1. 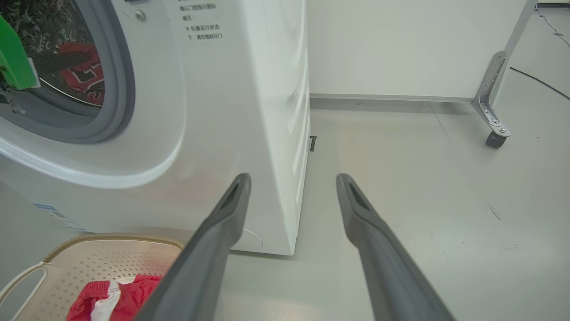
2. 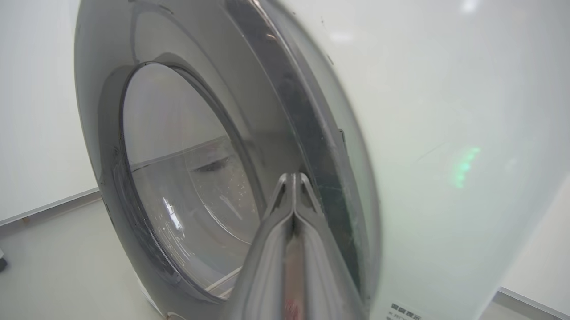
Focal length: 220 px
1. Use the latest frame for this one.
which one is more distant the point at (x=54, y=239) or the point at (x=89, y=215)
the point at (x=89, y=215)
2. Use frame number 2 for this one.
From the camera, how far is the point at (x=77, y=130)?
about 76.3 centimeters
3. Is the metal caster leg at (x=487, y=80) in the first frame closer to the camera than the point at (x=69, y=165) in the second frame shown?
yes
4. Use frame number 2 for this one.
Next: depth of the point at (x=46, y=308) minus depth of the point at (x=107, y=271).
about -12.0 centimeters
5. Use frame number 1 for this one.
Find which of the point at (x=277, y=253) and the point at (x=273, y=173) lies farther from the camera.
the point at (x=277, y=253)
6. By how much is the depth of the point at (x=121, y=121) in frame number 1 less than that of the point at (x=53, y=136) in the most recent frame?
45.1 centimeters
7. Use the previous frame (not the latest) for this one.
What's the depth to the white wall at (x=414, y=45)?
about 62.5 centimeters
